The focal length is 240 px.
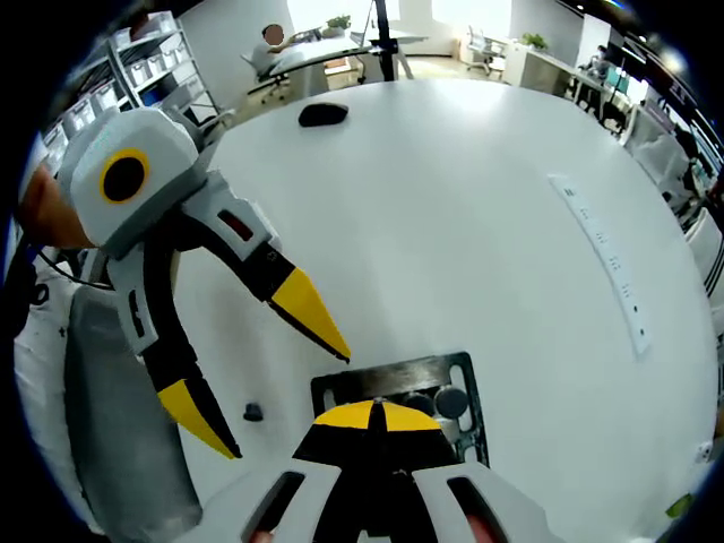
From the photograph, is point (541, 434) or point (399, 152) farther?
point (399, 152)

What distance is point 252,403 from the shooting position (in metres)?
0.185

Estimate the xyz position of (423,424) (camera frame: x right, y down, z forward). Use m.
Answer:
(0.020, 0.054, 0.083)

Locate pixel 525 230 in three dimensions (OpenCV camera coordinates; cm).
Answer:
(17.7, -6.8, 23.4)

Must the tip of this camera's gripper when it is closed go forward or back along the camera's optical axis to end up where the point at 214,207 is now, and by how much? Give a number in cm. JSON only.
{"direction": "back", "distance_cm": 2.7}

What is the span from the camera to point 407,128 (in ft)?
1.077

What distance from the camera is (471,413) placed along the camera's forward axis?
0.167 m

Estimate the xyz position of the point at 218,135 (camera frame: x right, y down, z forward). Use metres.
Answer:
(-1.778, -1.764, 1.914)

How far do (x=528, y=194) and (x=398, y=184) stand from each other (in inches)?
7.05

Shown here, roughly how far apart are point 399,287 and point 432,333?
0.051 meters

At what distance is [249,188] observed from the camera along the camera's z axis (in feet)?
0.996

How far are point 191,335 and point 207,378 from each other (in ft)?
0.191

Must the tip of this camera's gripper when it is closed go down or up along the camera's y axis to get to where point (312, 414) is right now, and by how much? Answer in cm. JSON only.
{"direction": "down", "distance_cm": 4.6}

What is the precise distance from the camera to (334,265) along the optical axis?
0.235 meters

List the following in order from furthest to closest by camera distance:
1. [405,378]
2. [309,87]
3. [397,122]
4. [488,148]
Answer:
1. [309,87]
2. [397,122]
3. [488,148]
4. [405,378]

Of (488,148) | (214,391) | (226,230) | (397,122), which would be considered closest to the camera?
(226,230)

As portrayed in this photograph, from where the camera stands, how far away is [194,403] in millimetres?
80

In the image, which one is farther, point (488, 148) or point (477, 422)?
point (488, 148)

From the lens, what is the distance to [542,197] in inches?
9.96

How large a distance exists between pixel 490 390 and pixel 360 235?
0.641 ft

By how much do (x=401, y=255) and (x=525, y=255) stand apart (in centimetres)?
13.8

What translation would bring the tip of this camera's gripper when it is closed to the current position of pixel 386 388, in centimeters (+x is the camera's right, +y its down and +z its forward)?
(0.4, 0.2, 1.7)

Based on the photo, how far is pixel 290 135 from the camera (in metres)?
0.356

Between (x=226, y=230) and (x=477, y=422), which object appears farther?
(x=477, y=422)

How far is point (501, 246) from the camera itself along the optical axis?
228mm

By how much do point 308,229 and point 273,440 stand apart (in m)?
0.221

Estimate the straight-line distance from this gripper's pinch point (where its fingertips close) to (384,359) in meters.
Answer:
0.070
